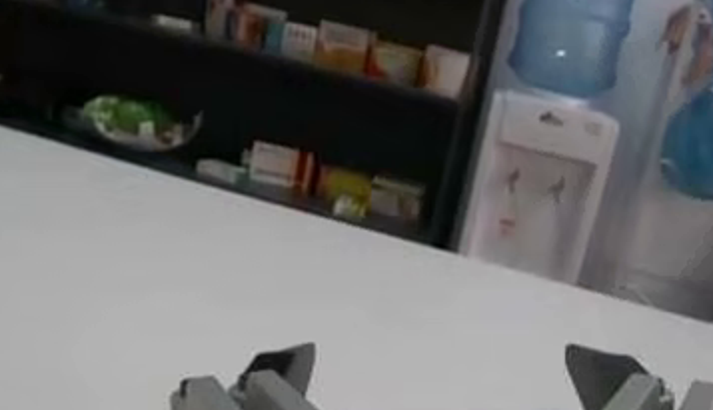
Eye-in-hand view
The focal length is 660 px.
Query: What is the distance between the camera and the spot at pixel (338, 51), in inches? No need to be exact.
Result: Its depth is about 73 in.
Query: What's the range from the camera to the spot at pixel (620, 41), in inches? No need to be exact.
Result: Close to 59 in.
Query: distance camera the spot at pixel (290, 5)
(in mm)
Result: Close to 1965 mm.
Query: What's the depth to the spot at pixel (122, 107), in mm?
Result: I'd estimate 1961 mm.
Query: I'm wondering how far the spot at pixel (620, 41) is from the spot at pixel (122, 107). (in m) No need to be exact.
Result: About 1.38 m apart.
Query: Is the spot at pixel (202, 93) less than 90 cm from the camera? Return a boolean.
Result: false
